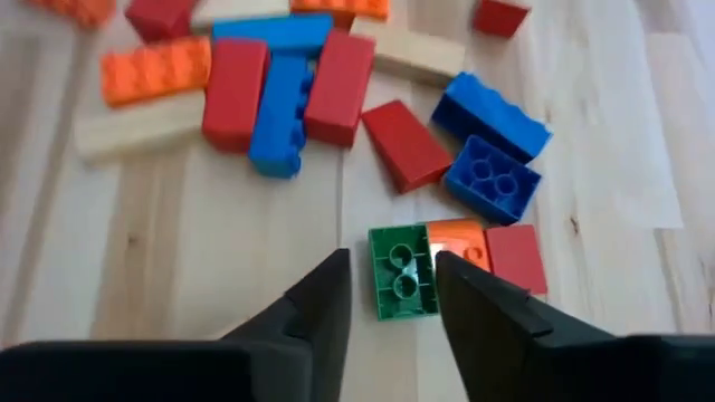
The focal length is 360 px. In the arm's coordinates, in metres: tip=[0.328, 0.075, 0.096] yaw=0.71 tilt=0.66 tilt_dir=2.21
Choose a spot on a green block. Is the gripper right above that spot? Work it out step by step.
Green block: at (403, 271)
Spot straight below the gripper: (374, 286)
Gap right in the picture ≈ 0.015 m
Gap up in the picture ≈ 0.007 m
Picture right, in the arm's axes = (cos(yaw), sin(yaw)) = (cos(0.71), sin(0.71)) = (0.758, 0.652)
Picture up, in the arm's axes = (-sin(yaw), cos(yaw)) = (-0.652, 0.758)
Move = gap right × picture right + gap up × picture up = 0.015 × (0.758, 0.652) + 0.007 × (-0.652, 0.758) = (0.007, 0.015) m
New position = tip + move = (0.328, 0.075) + (0.007, 0.015) = (0.335, 0.090) m
Length of the move = √(0.007² + 0.015²) = 0.017 m
Lined up (within 0.02 m)? 0.017 < 0.02, so yes
